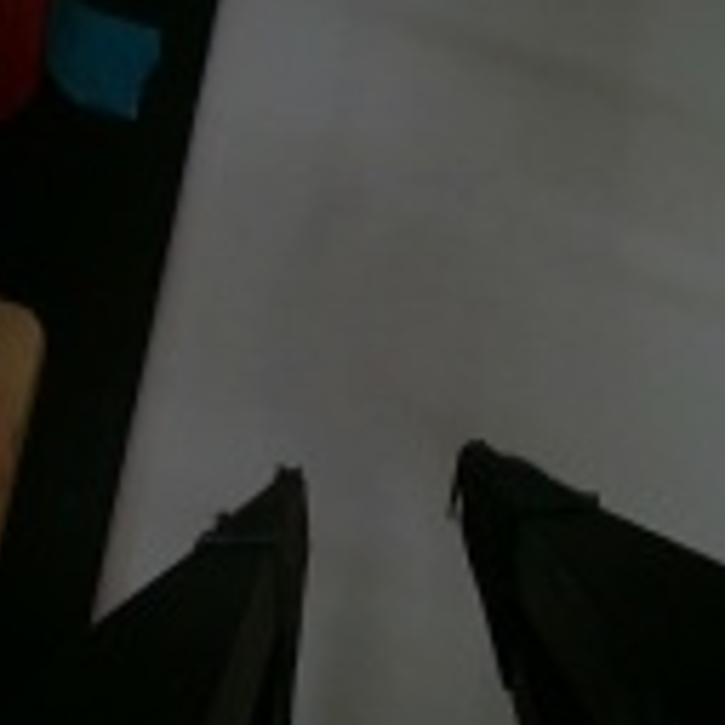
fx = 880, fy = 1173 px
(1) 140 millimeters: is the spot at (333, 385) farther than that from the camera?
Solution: yes
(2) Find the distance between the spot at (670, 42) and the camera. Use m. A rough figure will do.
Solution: 0.26 meters, roughly.
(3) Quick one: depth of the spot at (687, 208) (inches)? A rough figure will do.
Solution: 10 inches or so.
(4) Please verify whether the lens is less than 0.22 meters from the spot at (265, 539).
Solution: yes
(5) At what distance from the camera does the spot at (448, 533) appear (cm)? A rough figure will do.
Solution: Looks like 21 centimeters.
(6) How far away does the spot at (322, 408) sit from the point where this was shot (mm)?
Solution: The camera is 212 millimeters from the spot at (322, 408).
